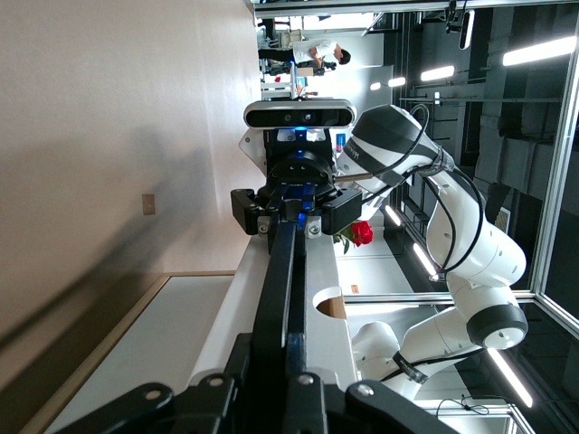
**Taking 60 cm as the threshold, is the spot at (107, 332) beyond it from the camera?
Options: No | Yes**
No

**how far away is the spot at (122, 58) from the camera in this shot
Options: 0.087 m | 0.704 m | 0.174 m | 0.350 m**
0.350 m

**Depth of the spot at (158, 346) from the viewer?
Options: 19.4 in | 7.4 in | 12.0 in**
12.0 in

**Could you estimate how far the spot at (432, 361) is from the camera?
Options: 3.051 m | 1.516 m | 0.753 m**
0.753 m

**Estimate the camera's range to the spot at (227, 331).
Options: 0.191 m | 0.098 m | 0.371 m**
0.191 m

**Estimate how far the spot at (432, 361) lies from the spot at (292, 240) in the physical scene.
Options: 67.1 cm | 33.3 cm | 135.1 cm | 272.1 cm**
67.1 cm

